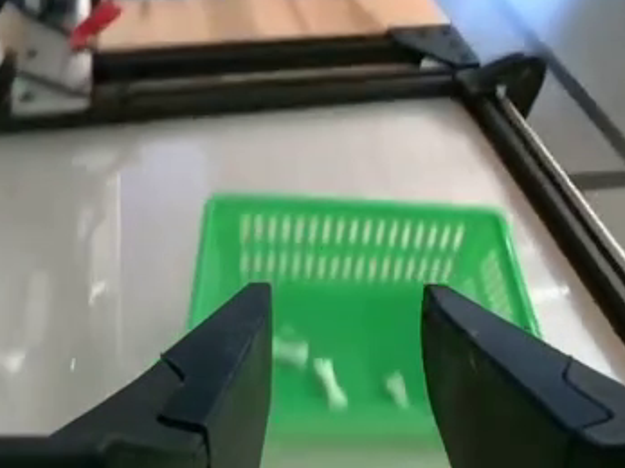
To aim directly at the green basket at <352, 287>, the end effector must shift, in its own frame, down.
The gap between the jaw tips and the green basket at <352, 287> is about 21.6 centimeters.
